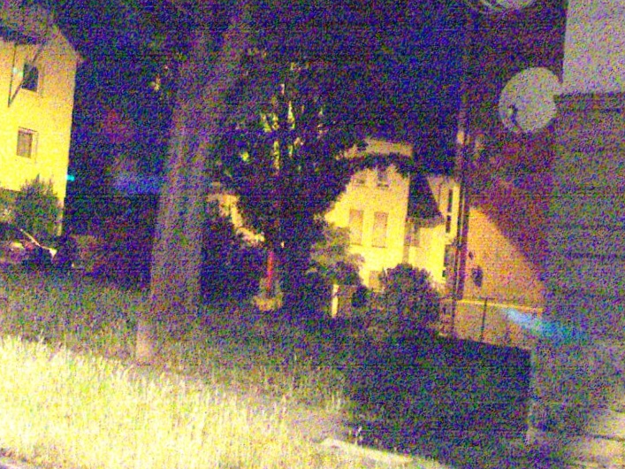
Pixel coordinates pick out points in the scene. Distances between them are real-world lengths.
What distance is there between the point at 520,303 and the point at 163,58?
432 inches

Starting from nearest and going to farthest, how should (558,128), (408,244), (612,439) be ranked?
(612,439), (558,128), (408,244)

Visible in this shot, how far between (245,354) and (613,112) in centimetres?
517

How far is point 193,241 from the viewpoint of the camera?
1199 centimetres

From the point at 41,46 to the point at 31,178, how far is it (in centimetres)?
531

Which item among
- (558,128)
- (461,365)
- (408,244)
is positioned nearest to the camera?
(558,128)

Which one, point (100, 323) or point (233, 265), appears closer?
point (100, 323)

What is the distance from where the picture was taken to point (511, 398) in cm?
1068

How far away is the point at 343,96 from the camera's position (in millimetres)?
23603

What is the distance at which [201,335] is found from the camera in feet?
36.9

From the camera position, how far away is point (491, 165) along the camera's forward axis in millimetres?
22236

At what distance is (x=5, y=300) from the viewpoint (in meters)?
12.5

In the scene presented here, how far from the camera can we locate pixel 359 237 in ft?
138

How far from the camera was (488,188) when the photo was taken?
2228 centimetres

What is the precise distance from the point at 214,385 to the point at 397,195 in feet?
114

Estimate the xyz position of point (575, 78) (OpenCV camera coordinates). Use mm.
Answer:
(2190, -1260, 7585)

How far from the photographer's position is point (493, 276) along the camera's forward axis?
21774 mm

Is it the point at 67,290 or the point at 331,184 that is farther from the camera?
the point at 331,184

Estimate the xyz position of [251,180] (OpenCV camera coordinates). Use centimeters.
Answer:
(-174, -145, 2433)

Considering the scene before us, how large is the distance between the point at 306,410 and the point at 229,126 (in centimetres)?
518

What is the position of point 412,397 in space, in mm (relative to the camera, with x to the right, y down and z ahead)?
(1019, 1633, 9170)

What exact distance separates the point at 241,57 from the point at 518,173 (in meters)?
11.3

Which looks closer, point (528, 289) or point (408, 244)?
point (528, 289)
